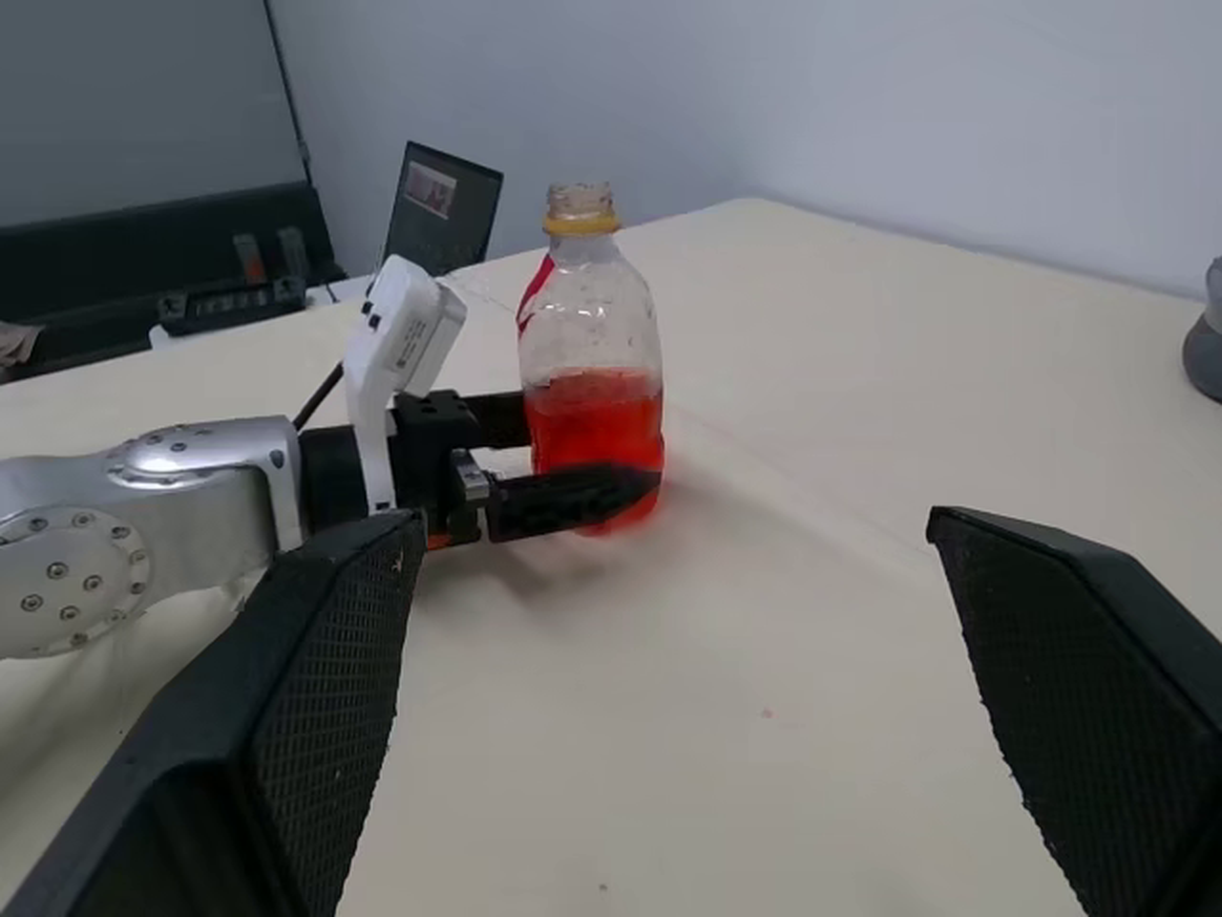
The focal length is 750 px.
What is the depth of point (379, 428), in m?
0.267
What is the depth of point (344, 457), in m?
0.274
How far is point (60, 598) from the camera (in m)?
0.232
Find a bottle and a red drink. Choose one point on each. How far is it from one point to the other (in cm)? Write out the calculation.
Bottle: at (587, 325), depth ≈ 29.5 cm
Red drink: at (596, 415), depth ≈ 31.2 cm
Gap across the image ≈ 3.4 cm
Depth gap = 31.2 − 29.5 = 1.7 cm
Total distance = √(gap across the image² + depth gap²) = √(3.4² + 1.7²) = 3.8 cm
